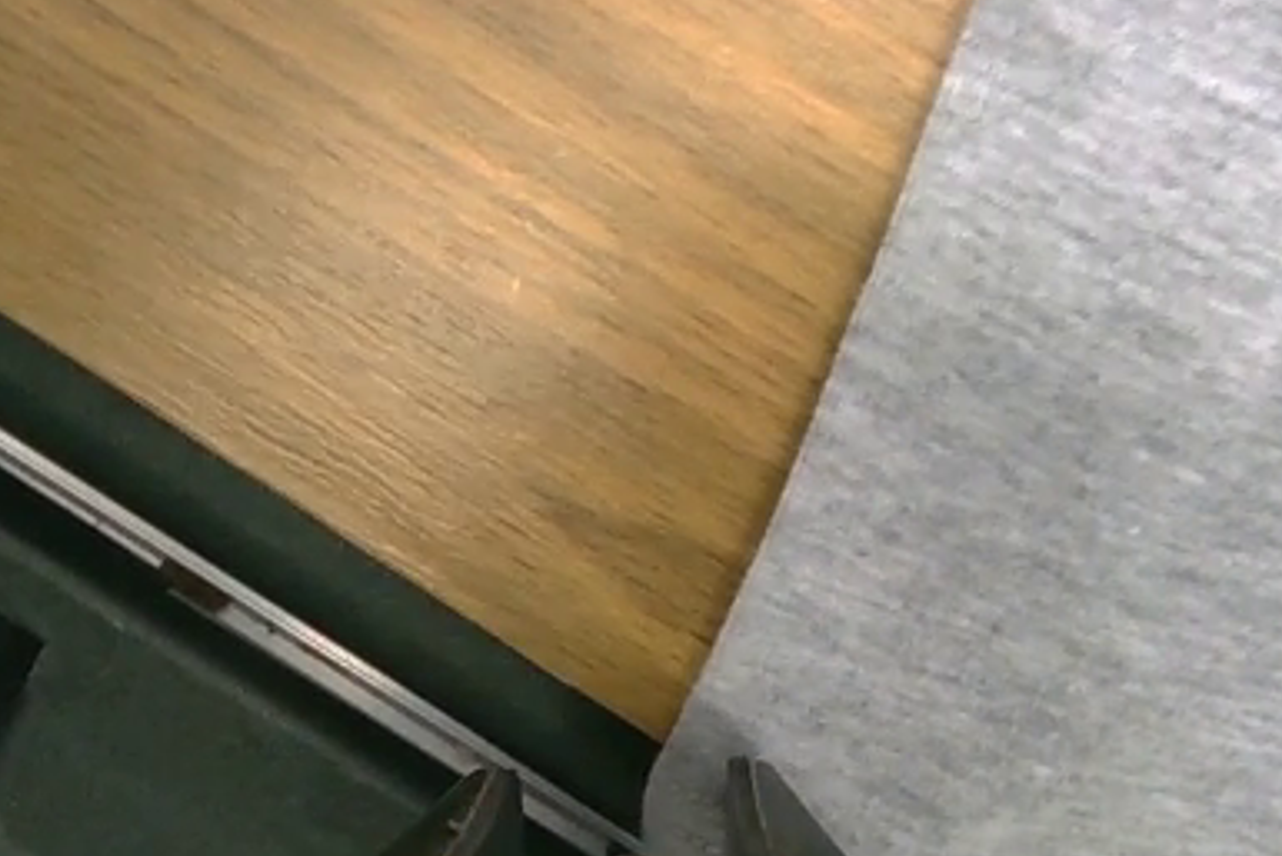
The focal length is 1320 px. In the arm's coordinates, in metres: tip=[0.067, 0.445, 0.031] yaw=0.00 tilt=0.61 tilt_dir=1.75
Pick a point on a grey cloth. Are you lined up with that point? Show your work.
Grey cloth: pixel (1233, 604)
Spot straight below the gripper: (628, 777)
Gap right in the picture: about 0.065 m
Gap up in the picture: about 0.024 m
Picture right, in the arm's axes = (cos(yaw), sin(yaw)) = (cos(0.00), sin(0.00)) = (1.000, 0.000)
Picture up, in the arm's axes = (-sin(yaw), cos(yaw)) = (0.000, 1.000)
Move = gap right * picture right + gap up * picture up = 0.065 * (1.000, 0.000) + 0.024 * (0.000, 1.000) = (0.065, 0.024) m
Goal = tip + move = (0.067, 0.445) + (0.065, 0.024) = (0.132, 0.469) m
Distance to move = sqrt(0.065^2 + 0.024^2) = 0.069 m
Lined up (within 0.02 m)? 0.069 >= 0.02, so no
